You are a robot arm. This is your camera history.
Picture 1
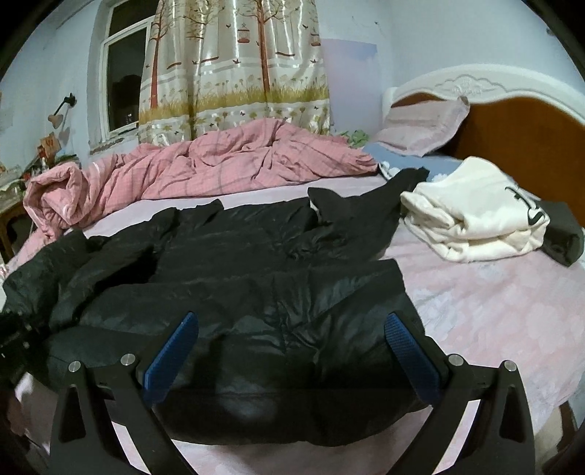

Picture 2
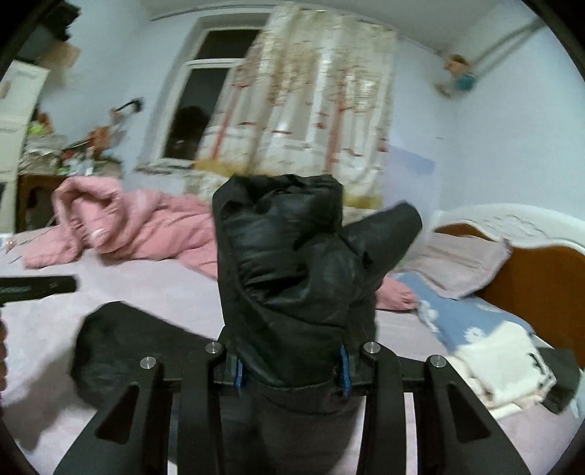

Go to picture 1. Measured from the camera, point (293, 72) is 1019 millimeters away.
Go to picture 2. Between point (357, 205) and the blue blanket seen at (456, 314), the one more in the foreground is the blue blanket seen at (456, 314).
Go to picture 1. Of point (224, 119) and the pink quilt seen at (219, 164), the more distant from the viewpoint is point (224, 119).
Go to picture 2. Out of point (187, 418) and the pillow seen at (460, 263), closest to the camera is point (187, 418).
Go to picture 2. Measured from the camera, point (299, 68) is 1187 millimeters away.
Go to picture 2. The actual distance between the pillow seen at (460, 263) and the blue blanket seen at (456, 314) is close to 356 millimeters.
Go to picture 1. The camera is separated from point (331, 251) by 260 millimeters.
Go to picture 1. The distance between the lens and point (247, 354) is 128 millimeters.
